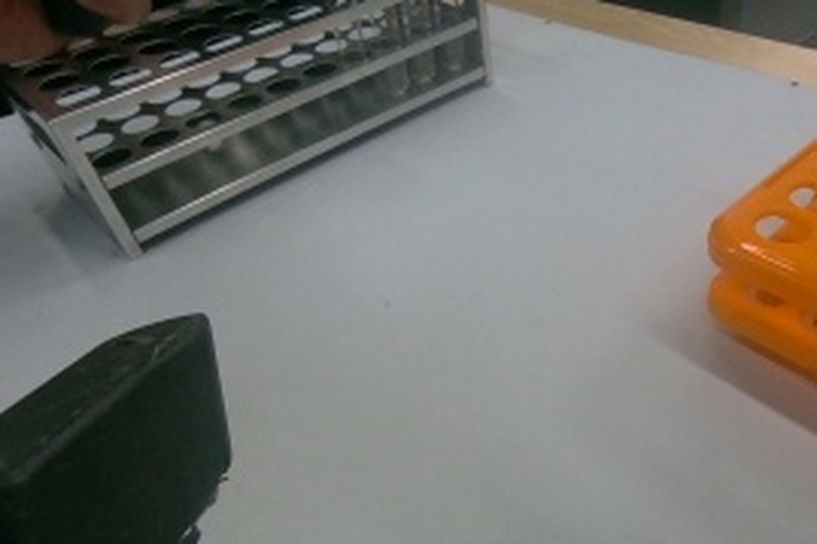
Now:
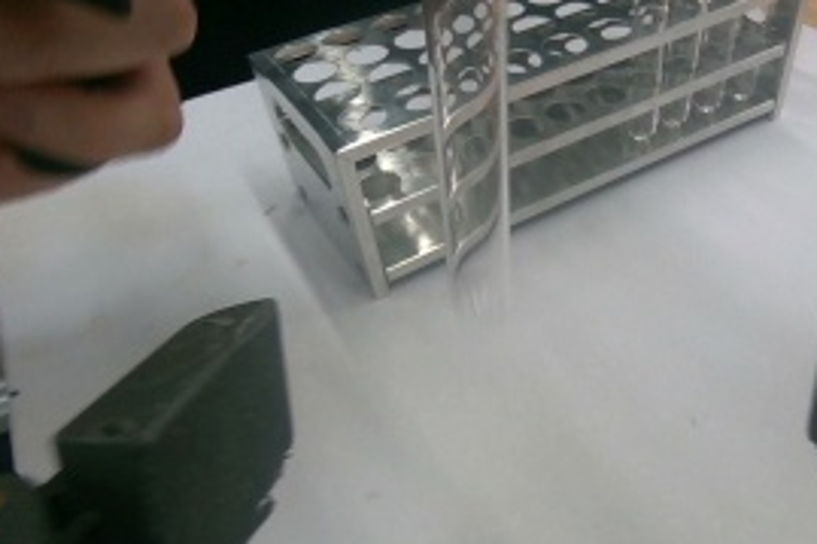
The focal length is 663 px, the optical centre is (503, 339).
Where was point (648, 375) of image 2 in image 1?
[357, 276]
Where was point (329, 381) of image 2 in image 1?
[82, 325]
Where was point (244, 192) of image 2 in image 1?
[15, 198]
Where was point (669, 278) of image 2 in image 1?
[385, 207]
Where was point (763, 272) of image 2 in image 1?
[462, 191]
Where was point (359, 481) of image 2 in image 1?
hidden
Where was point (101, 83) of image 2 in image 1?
out of view
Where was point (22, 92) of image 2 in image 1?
out of view
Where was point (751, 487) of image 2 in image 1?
[427, 337]
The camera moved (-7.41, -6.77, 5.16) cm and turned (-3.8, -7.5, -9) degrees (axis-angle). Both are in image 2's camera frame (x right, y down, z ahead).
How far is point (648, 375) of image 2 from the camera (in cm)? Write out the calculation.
Match in image 1: (357, 276)
Lens distortion: small
With the camera's turn undone = (357, 276) rotated by (3.8, 7.5, 9) degrees = (460, 218)
Parallax in x = 460 − 648 = -188 px
Pixels from centre = 460 − 503 = -43 px
Depth = (focal length × move right − pixels from centre × move ahead) ÷ parallax = (663 × (-7.41) − (-43) × 5.16) ÷ (-188) = (-4912.83 − (-221.88)) ÷ (-188) = -4690.95 ÷ (-188) = 25.0 cm
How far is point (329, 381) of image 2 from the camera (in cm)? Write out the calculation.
Match in image 1: (82, 325)
Lens distortion: small
With the camera's turn undone = (82, 325) rotated by (3.8, 7.5, 9) degrees = (203, 228)
Parallax in y = 228 − 381 = -153 px
Pixels from centre = 228 − 339 = -111 px
Depth = (focal length × move down − pixels from centre × move ahead) ÷ parallax = (663 × (-6.77) − (-111) × 5.16) ÷ (-153) = (-4488.51 − (-572.76)) ÷ (-153) = -3915.75 ÷ (-153) = 25.6 cm
